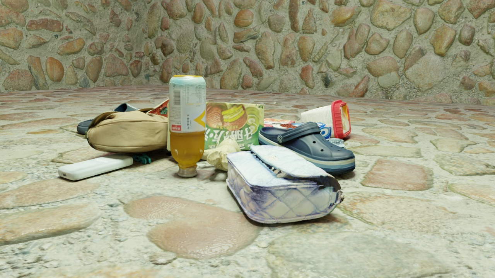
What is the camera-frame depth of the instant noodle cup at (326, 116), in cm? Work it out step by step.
Edge pixels: (300, 119), (350, 119)
Actual span across the view: about 15.0 cm
Span in the image = 350 - 300 = 50 px
Focal length: about 350 px
Distance from the camera = focal length * actual span / span in the image = 350 * 15.0 / 50 = 105.0 cm
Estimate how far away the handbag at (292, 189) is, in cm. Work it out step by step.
Edge pixels: (227, 184), (339, 185)
Actual span across the view: about 17.9 cm
Span in the image = sqrt((339 - 227)^2 + (185 - 184)^2) = 112 px
Distance from the camera = focal length * actual span / span in the image = 350 * 17.9 / 112 = 55.9 cm
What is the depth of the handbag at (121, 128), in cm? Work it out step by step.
Edge pixels: (85, 136), (167, 129)
Actual span across the view: about 18.4 cm
Span in the image = sqrt((167 - 85)^2 + (136 - 129)^2) = 82 px
Distance from the camera = focal length * actual span / span in the image = 350 * 18.4 / 82 = 78.5 cm
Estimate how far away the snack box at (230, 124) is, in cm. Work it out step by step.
Edge pixels: (205, 126), (263, 126)
Actual span across the view: about 13.5 cm
Span in the image = 263 - 205 = 58 px
Distance from the camera = focal length * actual span / span in the image = 350 * 13.5 / 58 = 81.5 cm
